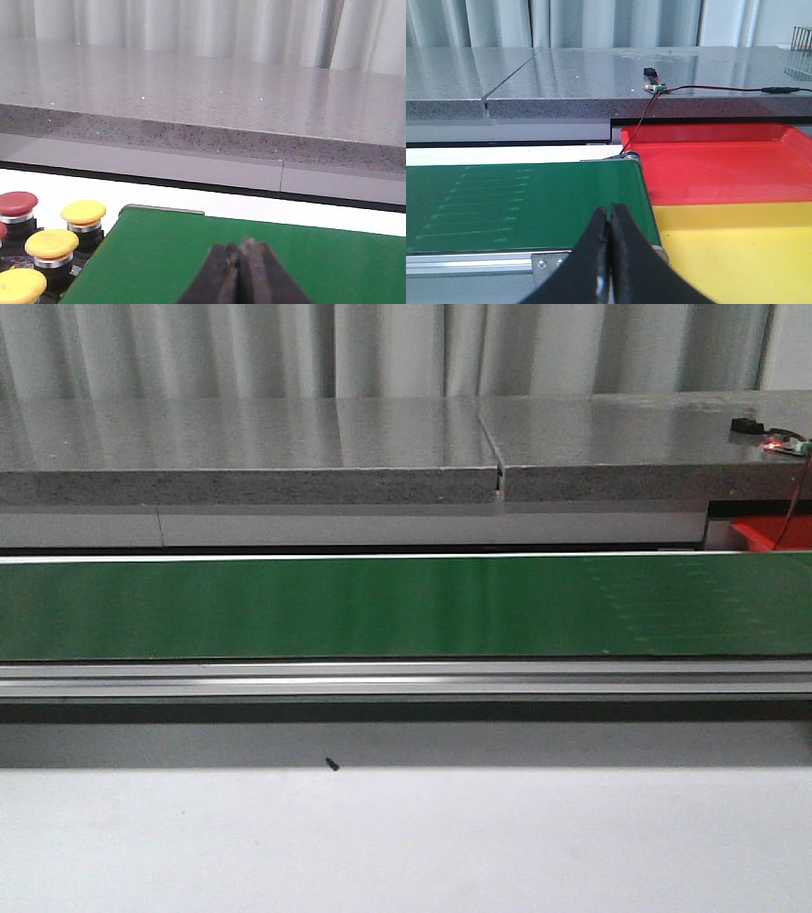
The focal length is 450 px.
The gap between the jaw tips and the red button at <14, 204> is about 34.5 cm.
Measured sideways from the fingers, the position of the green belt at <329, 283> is 7.2 cm to the right.
